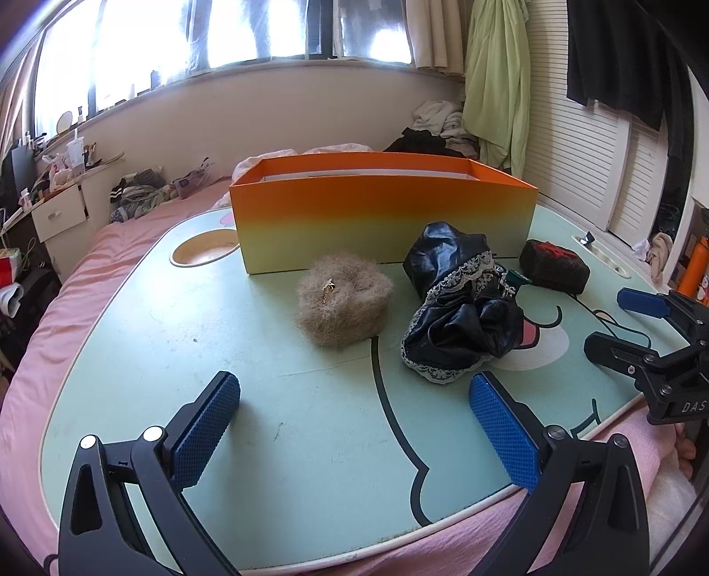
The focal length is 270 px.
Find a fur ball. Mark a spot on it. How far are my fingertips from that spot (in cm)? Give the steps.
Where the fingertips would meet: pixel (352, 368), depth ≈ 13.1 cm
Fur ball: pixel (343, 305), depth ≈ 12.2 cm
Ahead = object depth − fingertip depth = 12.2 − 13.1 = -0.9 cm
Right of the fingertips ≈ -0.4 cm
Down from the fingertips ≈ -3.1 cm
Distance = √(ahead² + right² + down²) = √((-0.9)² + (-0.4)² + (-3.1)²) = 3.3 cm
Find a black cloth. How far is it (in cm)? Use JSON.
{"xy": [456, 310], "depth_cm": 11.8}
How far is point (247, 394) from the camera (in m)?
0.114
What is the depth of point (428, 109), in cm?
113.7
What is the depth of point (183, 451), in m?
0.059
